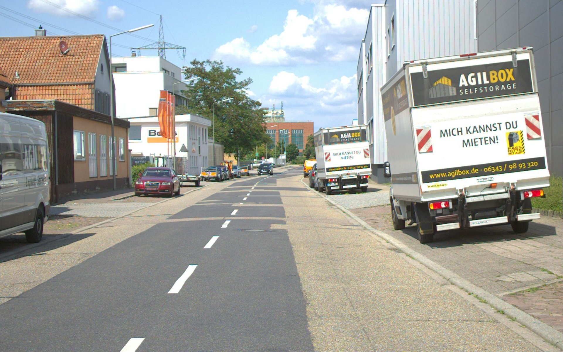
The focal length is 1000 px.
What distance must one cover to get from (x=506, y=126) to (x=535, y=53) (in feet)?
4.50

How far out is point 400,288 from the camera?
12564 millimetres

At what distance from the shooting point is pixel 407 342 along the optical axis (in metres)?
8.61

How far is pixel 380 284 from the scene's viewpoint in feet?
43.1

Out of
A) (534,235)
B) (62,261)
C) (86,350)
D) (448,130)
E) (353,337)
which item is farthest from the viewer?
(534,235)

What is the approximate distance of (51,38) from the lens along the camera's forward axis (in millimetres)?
69393

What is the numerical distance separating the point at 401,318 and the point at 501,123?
8.16 metres

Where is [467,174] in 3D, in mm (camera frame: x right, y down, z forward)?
(3228, 44, 17246)

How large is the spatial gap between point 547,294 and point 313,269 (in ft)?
12.9

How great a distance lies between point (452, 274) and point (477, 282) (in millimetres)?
944

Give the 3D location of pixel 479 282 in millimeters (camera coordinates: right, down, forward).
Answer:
(2610, 1433, 13105)

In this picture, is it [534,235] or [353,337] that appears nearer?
[353,337]

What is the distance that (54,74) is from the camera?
66.2 m

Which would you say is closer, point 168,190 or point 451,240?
point 451,240

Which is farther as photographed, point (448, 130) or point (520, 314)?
point (448, 130)

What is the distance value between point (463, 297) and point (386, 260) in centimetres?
450

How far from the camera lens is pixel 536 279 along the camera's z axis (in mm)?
12552

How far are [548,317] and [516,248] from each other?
274 inches

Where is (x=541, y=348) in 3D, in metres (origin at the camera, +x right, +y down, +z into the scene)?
(2.23, 1.49, 8.57)

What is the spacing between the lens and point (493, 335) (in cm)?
904

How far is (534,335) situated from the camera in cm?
922

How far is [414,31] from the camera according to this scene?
50.0 meters

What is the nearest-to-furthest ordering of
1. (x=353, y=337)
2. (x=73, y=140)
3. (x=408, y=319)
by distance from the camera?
(x=353, y=337) < (x=408, y=319) < (x=73, y=140)
